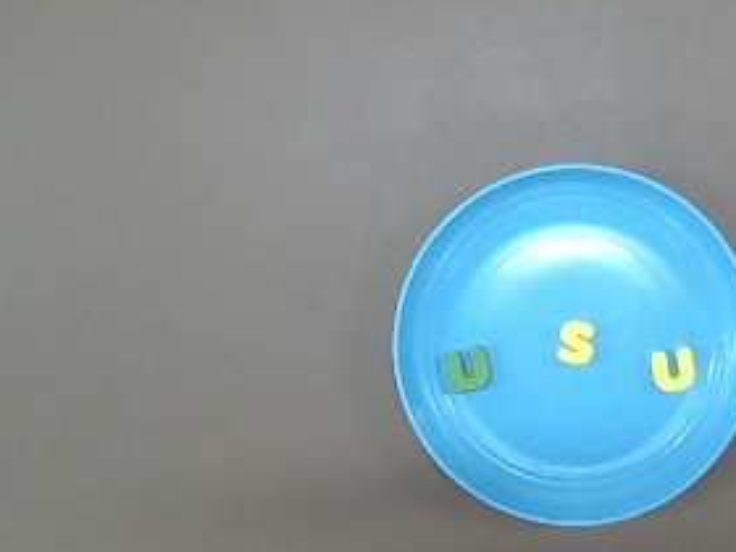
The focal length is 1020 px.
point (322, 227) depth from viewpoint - 23.1 inches
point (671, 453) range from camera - 21.4 inches
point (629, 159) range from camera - 22.0 inches
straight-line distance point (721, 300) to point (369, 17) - 9.9 inches
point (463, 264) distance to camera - 22.3 inches
